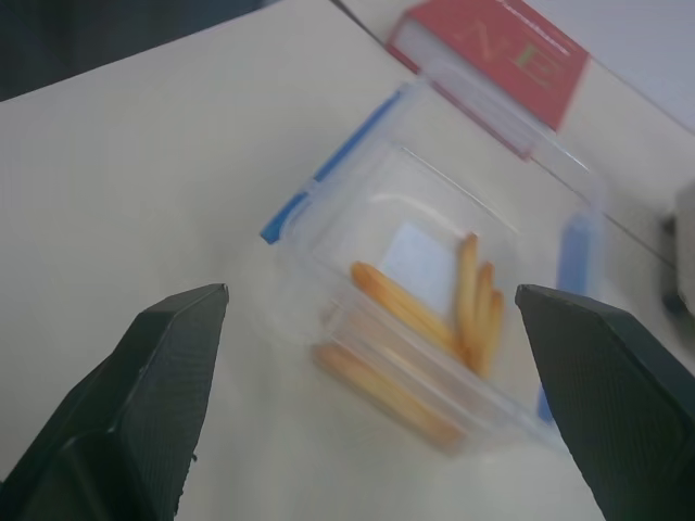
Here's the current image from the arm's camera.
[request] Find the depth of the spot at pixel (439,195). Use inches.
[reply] 10.9
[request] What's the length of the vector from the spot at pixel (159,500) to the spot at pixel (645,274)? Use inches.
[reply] 14.8
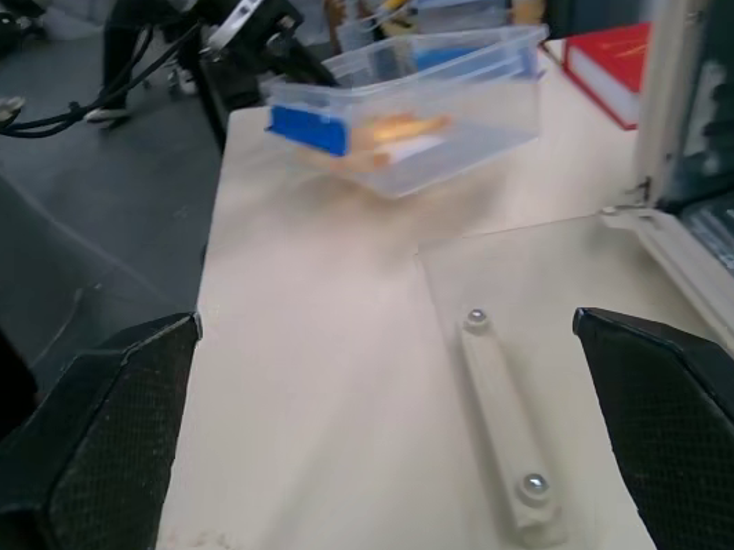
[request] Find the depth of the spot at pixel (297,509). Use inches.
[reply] 10.1
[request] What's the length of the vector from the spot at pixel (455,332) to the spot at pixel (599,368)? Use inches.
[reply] 9.2
